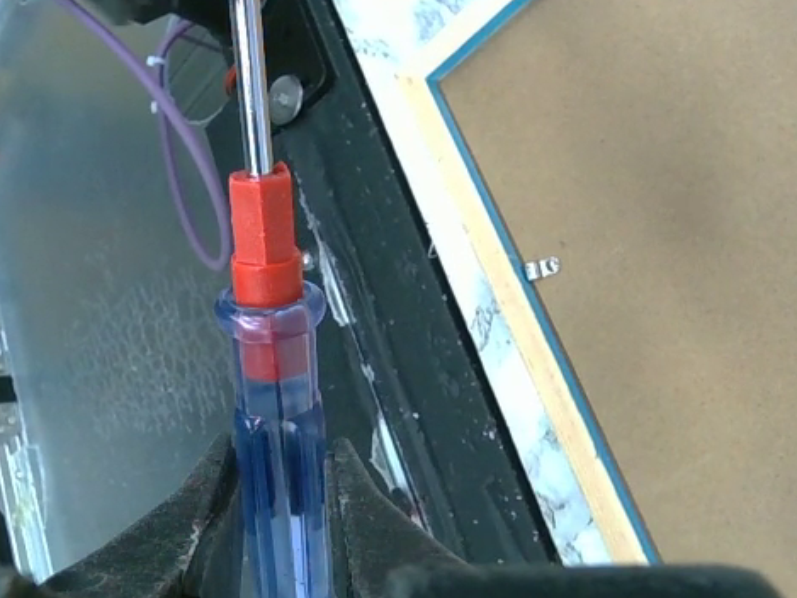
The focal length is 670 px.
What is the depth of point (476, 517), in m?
0.338
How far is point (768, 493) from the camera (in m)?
0.244
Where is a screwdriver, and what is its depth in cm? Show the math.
Location: (271, 311)
Endpoints: (228, 289), (316, 287)
Size in the image = √((316 − 228)² + (289 − 287)²) = 88 px
Physical size ≈ 1.6 cm
Depth = focal length × physical size / size in the image = 670 × 1.6 / 88 = 12.2 cm
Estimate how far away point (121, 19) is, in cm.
36.4
